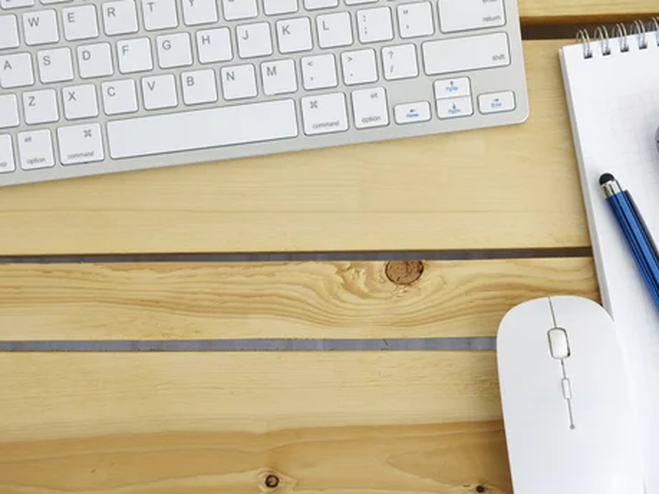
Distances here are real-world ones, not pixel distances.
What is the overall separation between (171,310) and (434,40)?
10.7 inches

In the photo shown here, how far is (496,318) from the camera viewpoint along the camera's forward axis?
22.9 inches

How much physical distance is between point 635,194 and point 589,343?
12 centimetres

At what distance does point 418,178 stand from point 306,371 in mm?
162

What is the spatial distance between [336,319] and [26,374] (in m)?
0.23

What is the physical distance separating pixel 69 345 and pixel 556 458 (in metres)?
0.35

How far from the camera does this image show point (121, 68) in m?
0.56

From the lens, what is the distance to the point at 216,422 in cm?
58

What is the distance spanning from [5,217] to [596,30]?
0.46 meters

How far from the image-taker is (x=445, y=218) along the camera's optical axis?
0.58 m

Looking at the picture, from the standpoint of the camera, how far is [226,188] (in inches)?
23.1

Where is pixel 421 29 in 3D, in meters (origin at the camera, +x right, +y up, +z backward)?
(0.06, 0.15, -0.56)

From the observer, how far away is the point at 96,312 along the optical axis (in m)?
0.59

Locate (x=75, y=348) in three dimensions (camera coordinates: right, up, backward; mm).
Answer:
(-186, -74, -589)

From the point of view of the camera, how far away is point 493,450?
1.88 ft

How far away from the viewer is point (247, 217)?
0.59 m

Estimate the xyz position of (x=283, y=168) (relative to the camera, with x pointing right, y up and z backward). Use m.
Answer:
(-0.03, 0.06, -0.59)

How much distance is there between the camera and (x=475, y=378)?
1.90 feet
